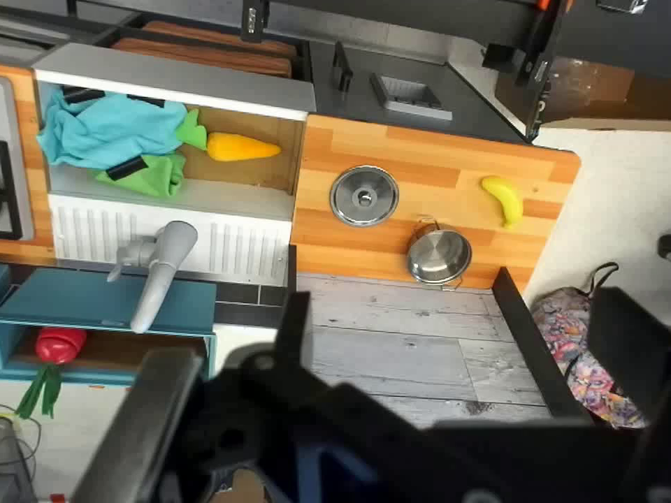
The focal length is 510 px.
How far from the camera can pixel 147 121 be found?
29.03 inches

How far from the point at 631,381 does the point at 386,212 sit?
0.616m

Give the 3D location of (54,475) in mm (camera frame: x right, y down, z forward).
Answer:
(-990, 792, 1876)

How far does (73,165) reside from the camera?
756 millimetres

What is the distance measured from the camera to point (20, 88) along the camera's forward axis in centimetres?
66.8

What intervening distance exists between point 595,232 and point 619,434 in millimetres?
1512

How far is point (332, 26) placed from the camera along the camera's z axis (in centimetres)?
117.4

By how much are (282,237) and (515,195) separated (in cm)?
34.4

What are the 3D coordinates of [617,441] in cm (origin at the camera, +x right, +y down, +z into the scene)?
(5.1, 3.5, 9.0)

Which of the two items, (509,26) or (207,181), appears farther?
(207,181)

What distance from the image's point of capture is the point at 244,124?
777 millimetres

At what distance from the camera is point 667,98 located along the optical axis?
109.2 centimetres

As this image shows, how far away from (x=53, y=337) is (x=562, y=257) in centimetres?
129.5

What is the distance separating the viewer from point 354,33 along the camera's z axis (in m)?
1.181

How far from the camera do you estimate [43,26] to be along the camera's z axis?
826 millimetres

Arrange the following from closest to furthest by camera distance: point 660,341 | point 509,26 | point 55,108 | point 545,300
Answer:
1. point 660,341
2. point 509,26
3. point 55,108
4. point 545,300

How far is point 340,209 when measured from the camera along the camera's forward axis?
2.419ft

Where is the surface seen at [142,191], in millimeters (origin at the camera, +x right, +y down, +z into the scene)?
(-273, -86, 750)

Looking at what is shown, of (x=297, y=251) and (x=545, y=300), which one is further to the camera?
(x=545, y=300)

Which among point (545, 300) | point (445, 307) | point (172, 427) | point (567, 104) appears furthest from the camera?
point (545, 300)

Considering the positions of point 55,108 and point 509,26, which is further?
point 55,108

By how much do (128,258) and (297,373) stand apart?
2.300 ft

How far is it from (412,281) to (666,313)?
1.224 meters
